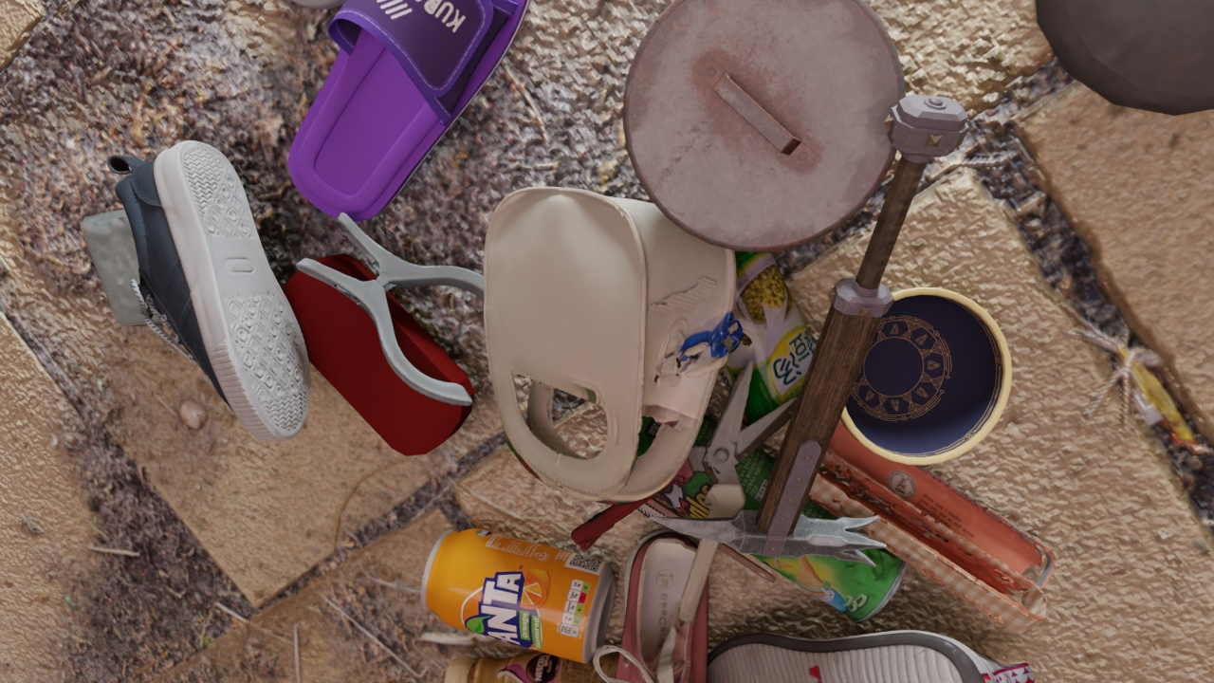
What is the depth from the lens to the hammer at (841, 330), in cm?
45.8
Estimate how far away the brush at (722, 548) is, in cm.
64.0
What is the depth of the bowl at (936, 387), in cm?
57.4
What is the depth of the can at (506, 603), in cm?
69.4
